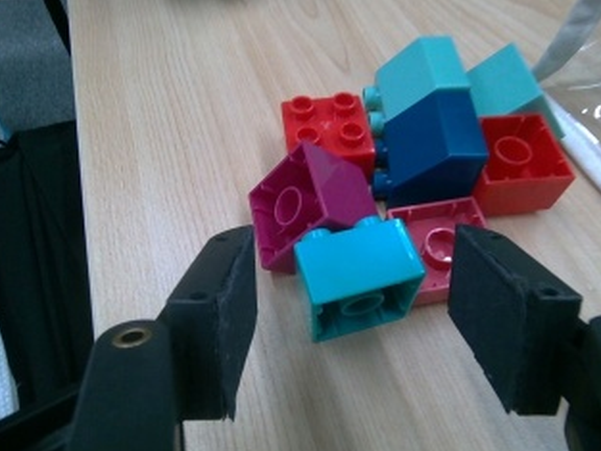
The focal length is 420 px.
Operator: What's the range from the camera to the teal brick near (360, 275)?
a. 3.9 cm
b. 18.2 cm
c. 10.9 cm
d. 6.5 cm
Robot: c
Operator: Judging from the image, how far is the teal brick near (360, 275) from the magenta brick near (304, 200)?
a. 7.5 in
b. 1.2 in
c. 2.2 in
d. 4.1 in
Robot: b
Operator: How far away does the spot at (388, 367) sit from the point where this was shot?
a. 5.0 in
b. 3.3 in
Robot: a
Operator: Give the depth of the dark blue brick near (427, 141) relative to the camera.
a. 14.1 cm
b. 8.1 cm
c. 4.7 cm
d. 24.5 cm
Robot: a
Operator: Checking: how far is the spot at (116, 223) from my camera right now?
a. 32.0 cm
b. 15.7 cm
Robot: b
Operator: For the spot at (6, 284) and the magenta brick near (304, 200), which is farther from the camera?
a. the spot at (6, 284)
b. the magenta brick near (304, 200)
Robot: a
